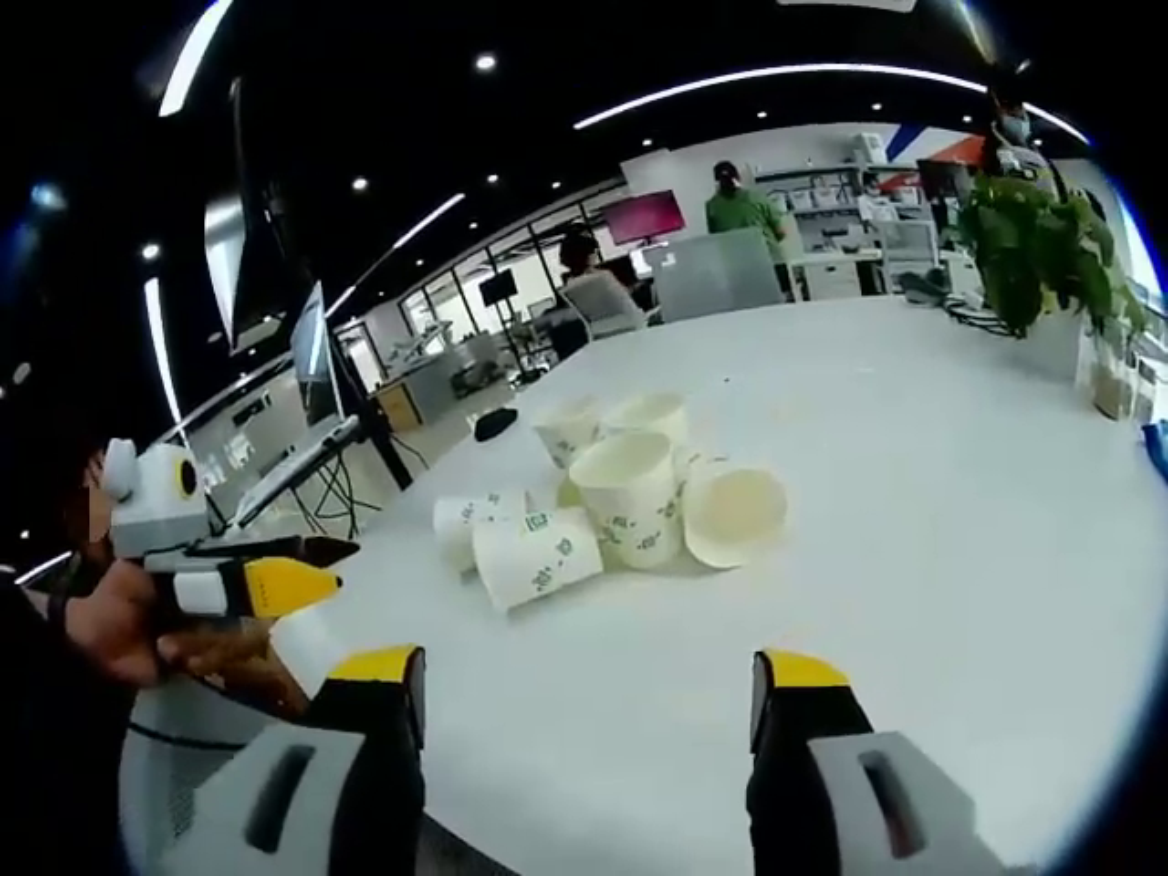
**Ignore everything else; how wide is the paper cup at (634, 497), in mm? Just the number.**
61

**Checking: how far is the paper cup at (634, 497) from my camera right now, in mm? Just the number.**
241

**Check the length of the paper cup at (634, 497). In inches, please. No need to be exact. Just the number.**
4

